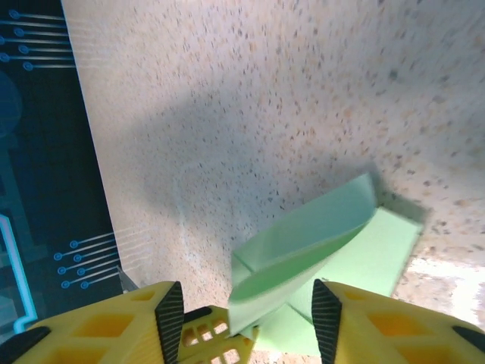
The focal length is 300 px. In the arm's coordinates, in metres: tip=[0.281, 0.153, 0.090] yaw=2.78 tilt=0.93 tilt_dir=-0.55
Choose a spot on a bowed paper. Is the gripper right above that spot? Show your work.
Bowed paper: at (326, 227)
Spot straight below the gripper: (387, 224)
Offset right in the picture ≈ -0.023 m
Offset up in the picture ≈ -0.005 m
Picture right, in the arm's axes = (cos(yaw), sin(yaw)) = (cos(2.78), sin(2.78)) = (-0.935, 0.354)
Picture up, in the arm's axes = (-sin(yaw), cos(yaw)) = (-0.354, -0.935)
Move = offset right × picture right + offset up × picture up = -0.023 × (-0.935, 0.354) + (-0.005) × (-0.354, -0.935) = (0.023, -0.003) m
Target = tip + move = (0.281, 0.153) + (0.023, -0.003) = (0.304, 0.150) m
Distance to move = √(0.023² + (-0.003)²) = 0.023 m
Lined up (within 0.02 m)? 0.023 ≥ 0.02, so no
